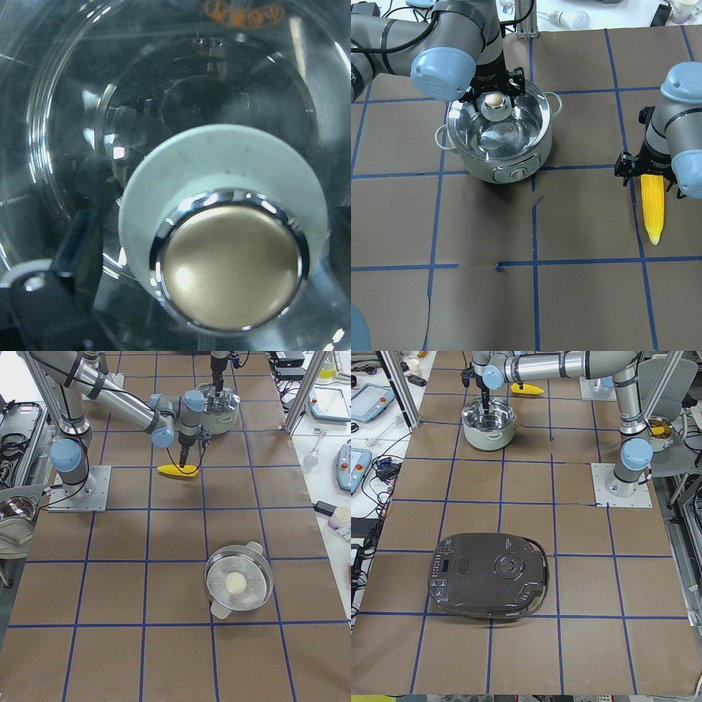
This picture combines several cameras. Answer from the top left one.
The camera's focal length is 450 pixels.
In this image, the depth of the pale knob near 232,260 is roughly 12.0cm.
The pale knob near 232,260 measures 3.7cm across.
